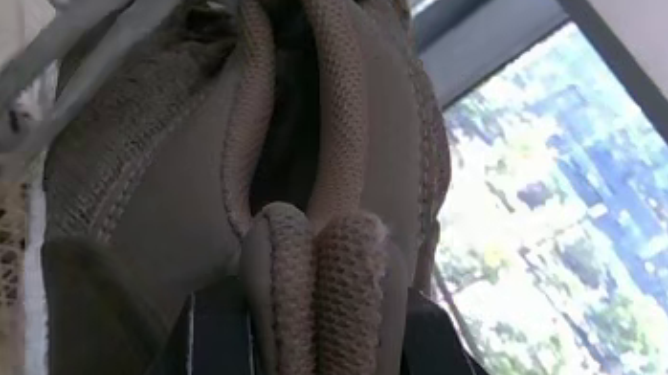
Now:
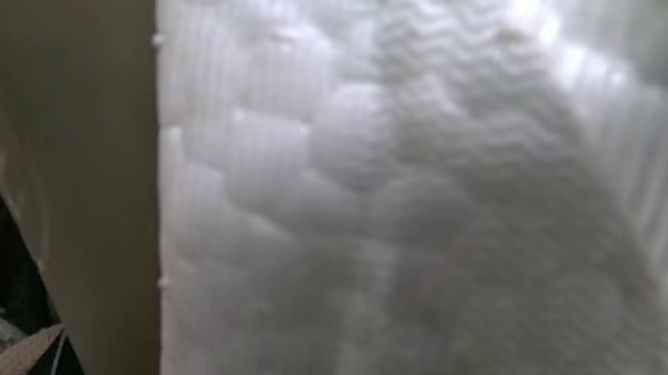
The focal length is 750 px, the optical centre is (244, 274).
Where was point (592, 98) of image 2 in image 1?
out of view
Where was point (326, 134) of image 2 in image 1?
out of view
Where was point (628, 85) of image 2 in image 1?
out of view
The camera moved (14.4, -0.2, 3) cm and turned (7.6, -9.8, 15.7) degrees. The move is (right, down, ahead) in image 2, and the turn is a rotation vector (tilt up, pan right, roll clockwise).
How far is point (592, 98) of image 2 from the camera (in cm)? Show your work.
Match in image 1: out of view, so can't triangulate
Depth ≈ 6.5 cm
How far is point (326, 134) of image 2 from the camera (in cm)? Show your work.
Match in image 1: out of view, so can't triangulate
Depth ≈ 6.9 cm
